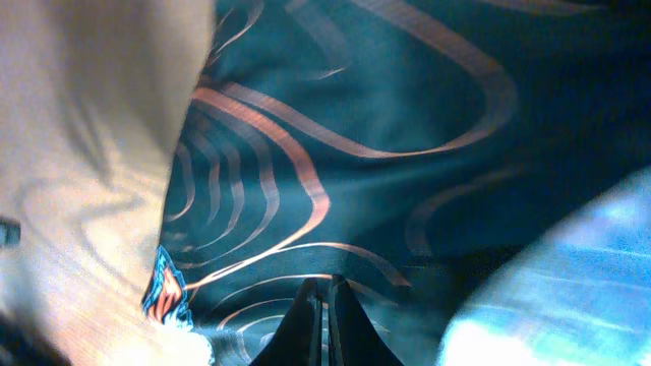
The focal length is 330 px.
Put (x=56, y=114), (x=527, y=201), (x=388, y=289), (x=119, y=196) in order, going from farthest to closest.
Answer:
(x=56, y=114) > (x=119, y=196) > (x=388, y=289) > (x=527, y=201)

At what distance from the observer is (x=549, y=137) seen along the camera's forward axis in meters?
0.112

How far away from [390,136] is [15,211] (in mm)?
397

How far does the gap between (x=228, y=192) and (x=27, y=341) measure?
0.398 m

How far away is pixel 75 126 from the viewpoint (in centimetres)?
25.1

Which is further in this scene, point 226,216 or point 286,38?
point 226,216

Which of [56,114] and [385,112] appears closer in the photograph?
[385,112]

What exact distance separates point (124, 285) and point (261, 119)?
0.626 ft

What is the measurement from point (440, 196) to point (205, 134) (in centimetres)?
12.3

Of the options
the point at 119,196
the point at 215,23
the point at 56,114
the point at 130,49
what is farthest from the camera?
the point at 56,114

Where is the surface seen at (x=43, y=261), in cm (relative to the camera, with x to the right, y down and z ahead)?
(-27.5, 7.9, 32.1)

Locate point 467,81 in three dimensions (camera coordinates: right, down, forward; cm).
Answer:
(5.3, -3.6, 12.0)

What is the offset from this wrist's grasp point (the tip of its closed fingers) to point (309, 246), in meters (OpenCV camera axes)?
(-0.006, -0.003, 0.065)

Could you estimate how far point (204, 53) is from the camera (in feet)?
0.576

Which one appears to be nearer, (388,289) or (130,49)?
(388,289)

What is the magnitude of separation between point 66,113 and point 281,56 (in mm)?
205

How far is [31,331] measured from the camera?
0.369 m

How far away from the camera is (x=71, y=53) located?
0.236 metres

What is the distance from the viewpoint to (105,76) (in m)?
0.222

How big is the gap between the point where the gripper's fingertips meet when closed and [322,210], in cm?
6.3

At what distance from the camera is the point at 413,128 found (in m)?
0.132

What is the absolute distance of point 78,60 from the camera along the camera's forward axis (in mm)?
234

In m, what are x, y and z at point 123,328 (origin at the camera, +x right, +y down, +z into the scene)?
(-0.163, 0.121, 0.268)

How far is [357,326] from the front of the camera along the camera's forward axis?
65 mm

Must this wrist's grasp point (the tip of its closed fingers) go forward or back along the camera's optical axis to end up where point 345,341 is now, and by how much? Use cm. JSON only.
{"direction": "back", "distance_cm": 3.5}

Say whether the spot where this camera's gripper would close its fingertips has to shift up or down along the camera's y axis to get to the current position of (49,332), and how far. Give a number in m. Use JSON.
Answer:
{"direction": "down", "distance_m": 0.125}

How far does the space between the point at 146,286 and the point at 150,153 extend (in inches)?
3.94
